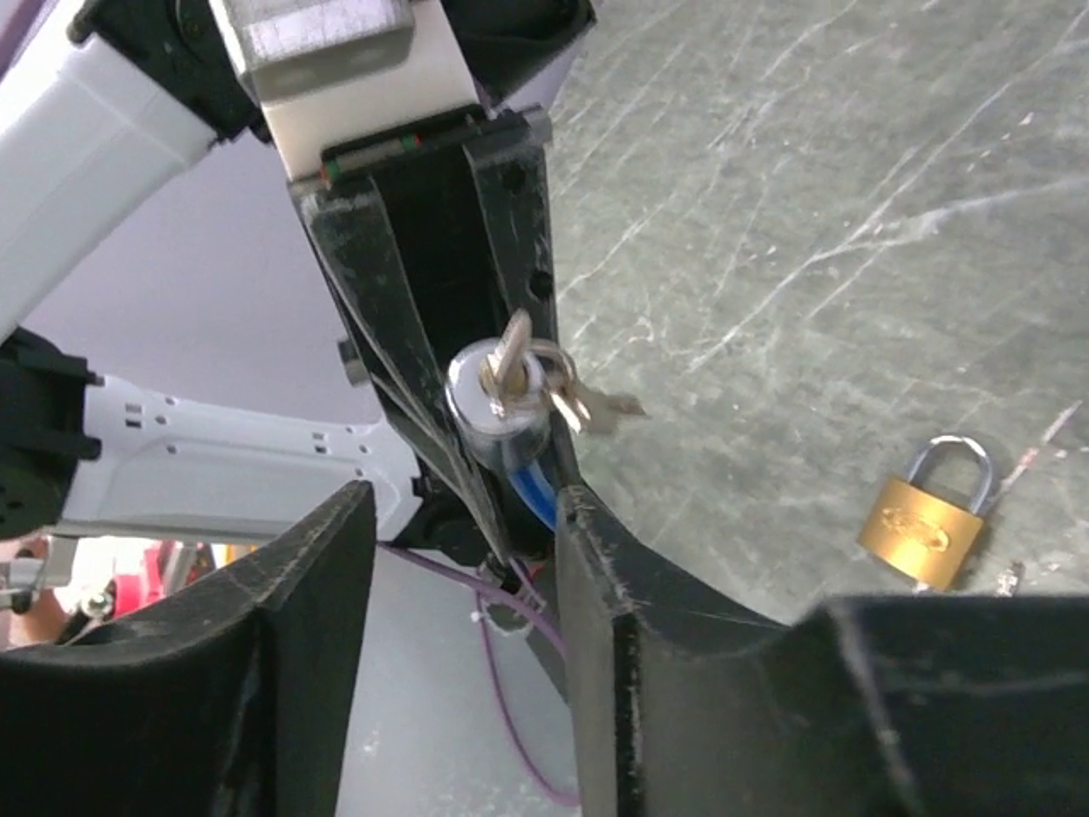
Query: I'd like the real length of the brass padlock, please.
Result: 0.073 m
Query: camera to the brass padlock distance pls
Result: 0.354 m
